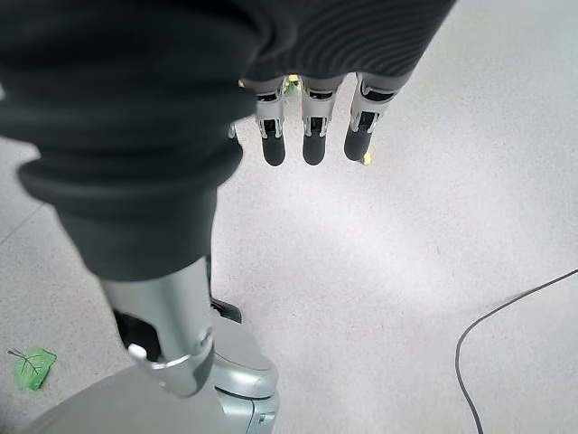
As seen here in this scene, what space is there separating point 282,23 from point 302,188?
22.72 inches

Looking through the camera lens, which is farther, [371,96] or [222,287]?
[222,287]

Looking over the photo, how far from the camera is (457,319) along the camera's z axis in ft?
2.001

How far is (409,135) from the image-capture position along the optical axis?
2.192 feet

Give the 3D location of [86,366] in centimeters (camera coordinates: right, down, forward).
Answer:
(-36.6, 26.2, 55.2)

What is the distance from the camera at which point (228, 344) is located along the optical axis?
0.360m

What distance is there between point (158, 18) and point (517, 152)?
2.900ft

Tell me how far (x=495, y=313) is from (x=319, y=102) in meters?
0.690

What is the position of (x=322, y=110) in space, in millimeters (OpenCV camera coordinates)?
(27, -69, 163)

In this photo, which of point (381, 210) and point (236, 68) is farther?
point (381, 210)

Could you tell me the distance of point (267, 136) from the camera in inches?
7.00

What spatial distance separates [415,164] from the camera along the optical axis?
65.8cm

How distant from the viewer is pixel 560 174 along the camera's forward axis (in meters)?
0.677

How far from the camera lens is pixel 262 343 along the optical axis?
22.59 inches

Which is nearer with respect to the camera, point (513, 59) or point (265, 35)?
point (265, 35)

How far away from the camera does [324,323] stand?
0.590 m

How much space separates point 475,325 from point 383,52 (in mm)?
702

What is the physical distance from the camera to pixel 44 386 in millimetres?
542

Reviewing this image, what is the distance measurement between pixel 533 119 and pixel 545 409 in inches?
25.96

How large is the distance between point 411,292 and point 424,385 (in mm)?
187

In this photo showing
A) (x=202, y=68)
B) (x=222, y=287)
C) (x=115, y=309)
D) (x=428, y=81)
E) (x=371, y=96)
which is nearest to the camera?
(x=202, y=68)

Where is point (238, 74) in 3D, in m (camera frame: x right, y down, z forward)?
(-0.007, -0.031, 0.056)

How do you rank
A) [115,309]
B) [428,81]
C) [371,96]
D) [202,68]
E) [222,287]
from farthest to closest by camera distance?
1. [428,81]
2. [222,287]
3. [371,96]
4. [115,309]
5. [202,68]
